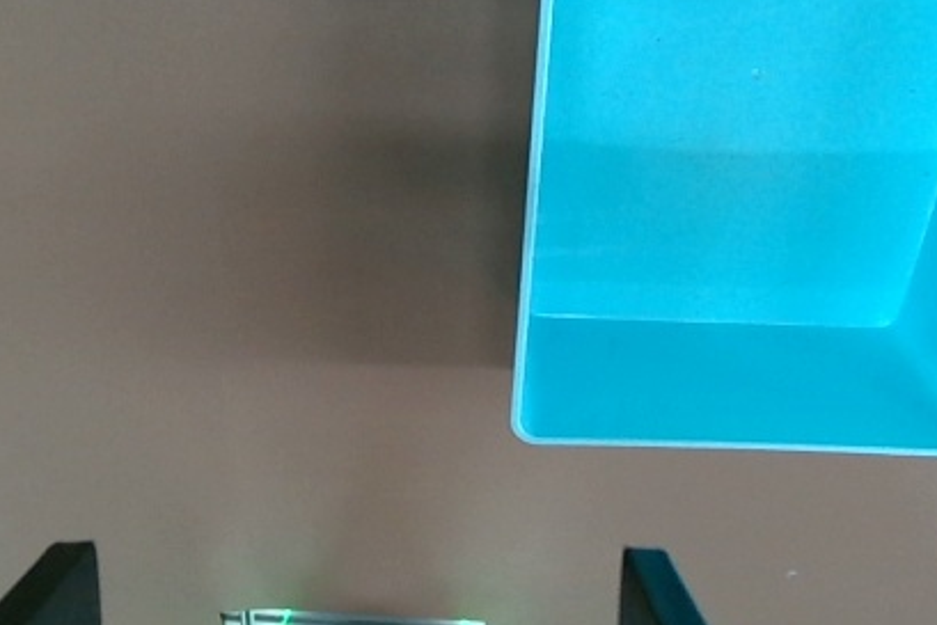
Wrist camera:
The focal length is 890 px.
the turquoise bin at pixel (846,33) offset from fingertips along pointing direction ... 28.8 cm
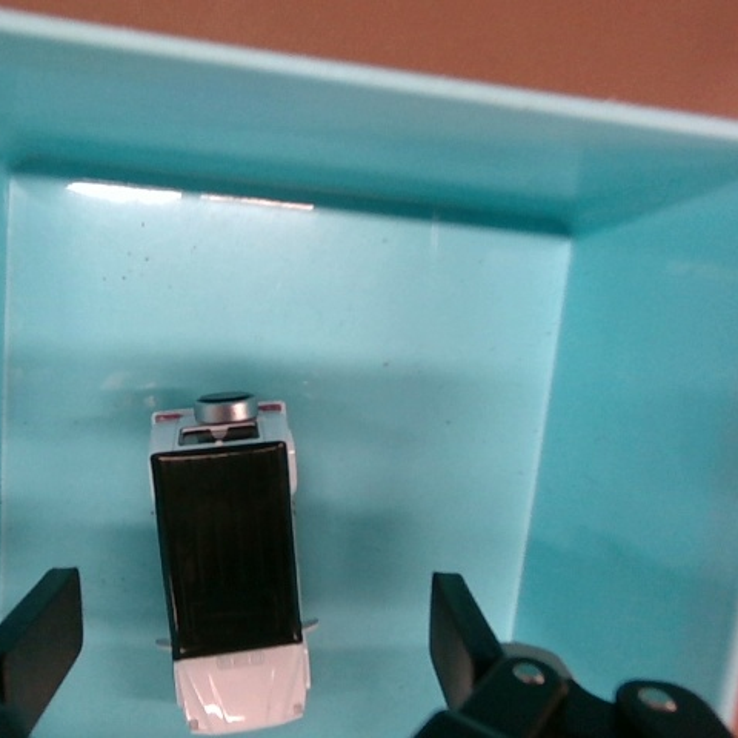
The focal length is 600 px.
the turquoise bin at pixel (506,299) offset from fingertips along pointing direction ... 9.0 cm
